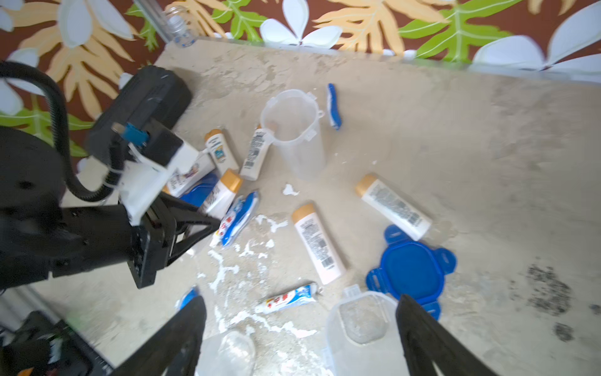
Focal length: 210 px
Would you need to slide right to line up with the cup at pixel <361, 317>? Write 1 for yes and 0 for no. -> 1
Would a 7 cm advance of the TCP along its approach vector fall short of the cup at pixel <361, 317>? Write 1 for yes and 0 for no. -> 1
In camera terms, does the TCP go up or down to point at the cup at pixel <361, 317>? -> The answer is down.
